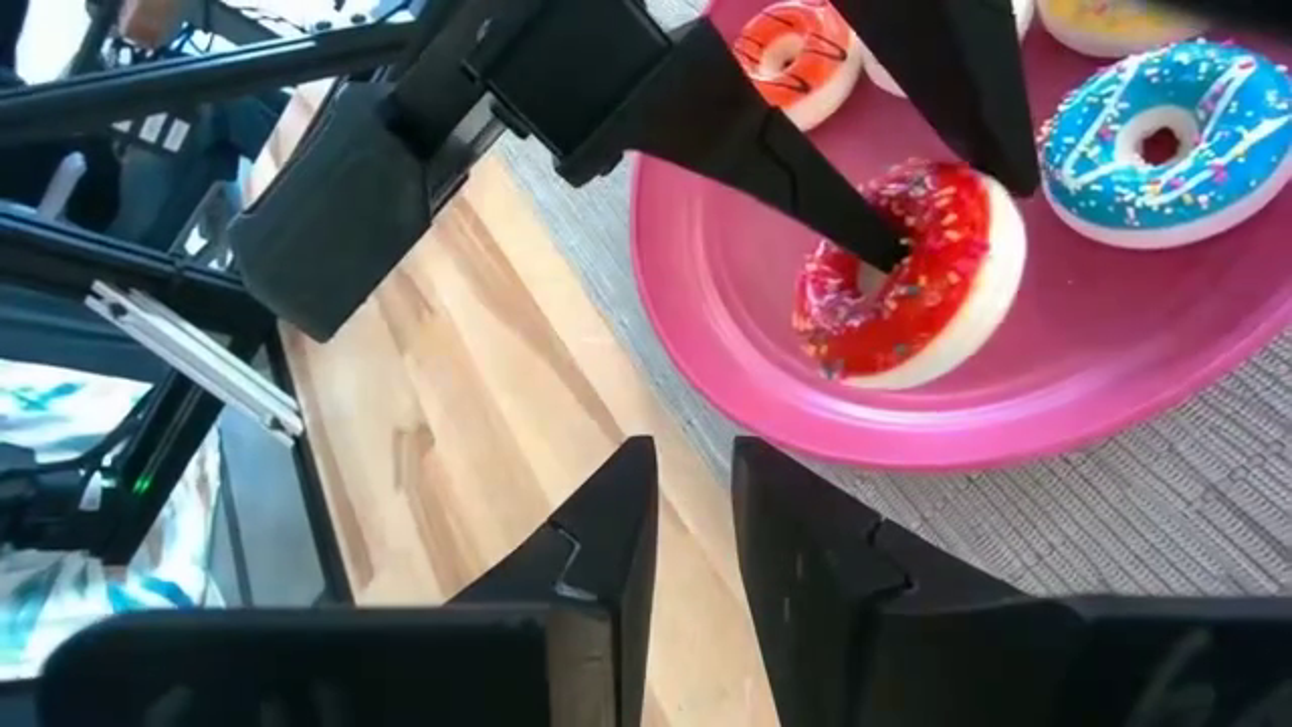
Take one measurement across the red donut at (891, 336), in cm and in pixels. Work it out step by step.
True size ~ 4.6 cm
Edges: (836, 378), (991, 179)
Size in pixels = sqrt((991 - 836)**2 + (378 - 179)**2) = 252 px
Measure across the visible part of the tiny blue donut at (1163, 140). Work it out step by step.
True size ~ 4.8 cm
Edges: (1156, 49), (1181, 246)
Size in pixels = sqrt((1181 - 1156)**2 + (246 - 49)**2) = 199 px
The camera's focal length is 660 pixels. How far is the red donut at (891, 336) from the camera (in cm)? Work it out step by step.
Distance = focal length * true size / size in pixels = 660 * 4.6 / 252 = 12.0 cm
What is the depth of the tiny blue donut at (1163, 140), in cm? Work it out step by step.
Distance = focal length * true size / size in pixels = 660 * 4.8 / 199 = 15.9 cm
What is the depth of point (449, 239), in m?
0.362
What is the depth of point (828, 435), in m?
0.182
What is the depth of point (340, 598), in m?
0.349
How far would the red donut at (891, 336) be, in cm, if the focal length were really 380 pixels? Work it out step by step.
Distance = focal length * true size / size in pixels = 380 * 4.6 / 252 = 6.9 cm
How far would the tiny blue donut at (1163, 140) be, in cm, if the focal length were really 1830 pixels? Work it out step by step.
Distance = focal length * true size / size in pixels = 1830 * 4.8 / 199 = 44.1 cm
